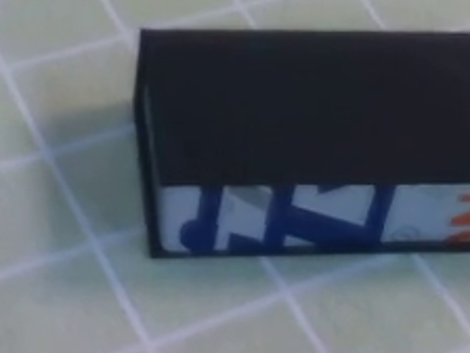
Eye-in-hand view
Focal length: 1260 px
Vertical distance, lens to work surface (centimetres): 33.4
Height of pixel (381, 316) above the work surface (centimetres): 0.0
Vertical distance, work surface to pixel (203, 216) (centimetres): 2.0
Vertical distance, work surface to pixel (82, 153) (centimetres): 0.0
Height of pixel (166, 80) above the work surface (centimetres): 3.8
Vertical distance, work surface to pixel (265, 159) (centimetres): 3.5
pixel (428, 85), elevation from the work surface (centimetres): 3.9
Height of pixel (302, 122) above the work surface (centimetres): 3.7
